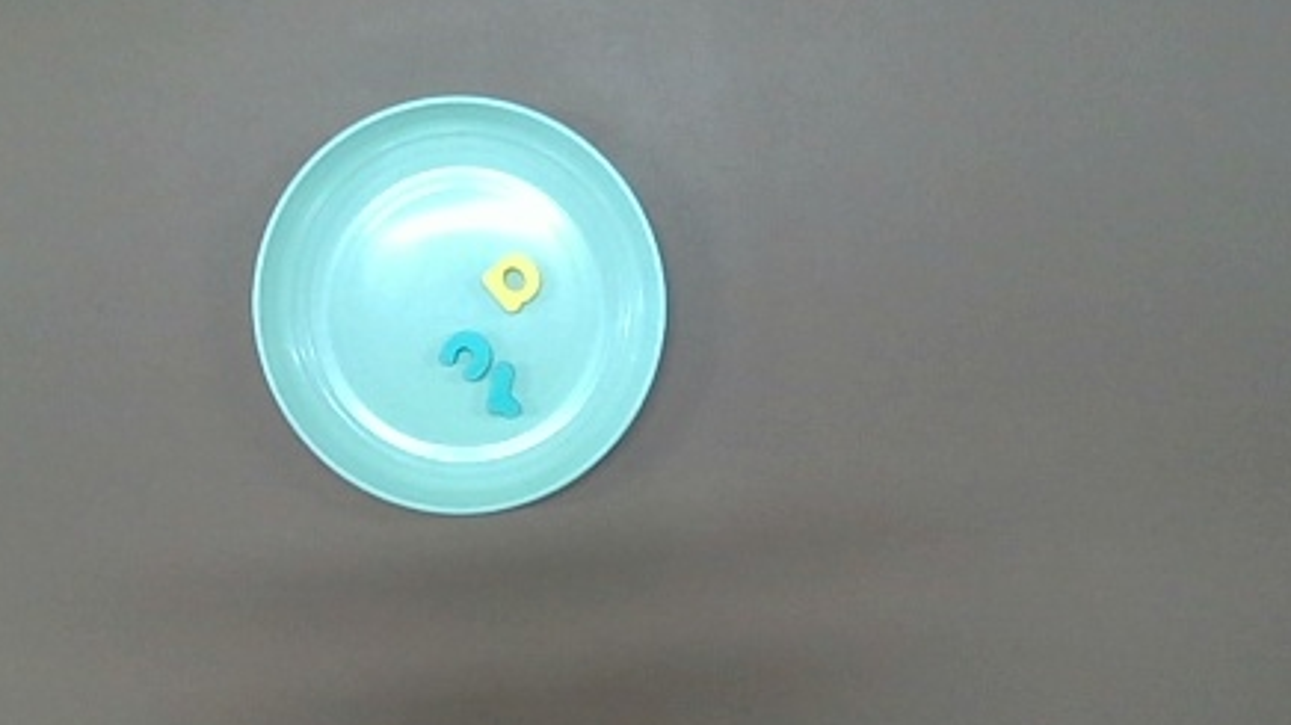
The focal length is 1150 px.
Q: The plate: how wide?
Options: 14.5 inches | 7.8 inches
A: 7.8 inches
